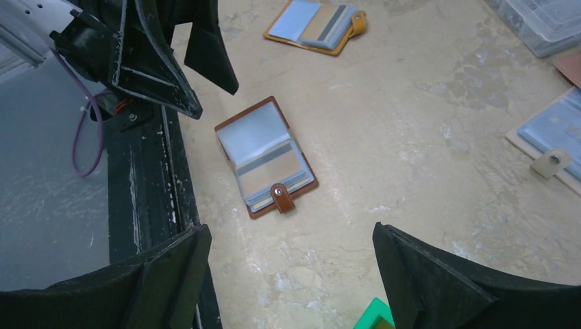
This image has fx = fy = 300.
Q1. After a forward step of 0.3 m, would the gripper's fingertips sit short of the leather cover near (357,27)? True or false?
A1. true

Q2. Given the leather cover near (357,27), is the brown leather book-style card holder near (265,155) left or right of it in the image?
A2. left

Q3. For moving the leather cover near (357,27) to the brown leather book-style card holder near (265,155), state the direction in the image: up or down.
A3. down

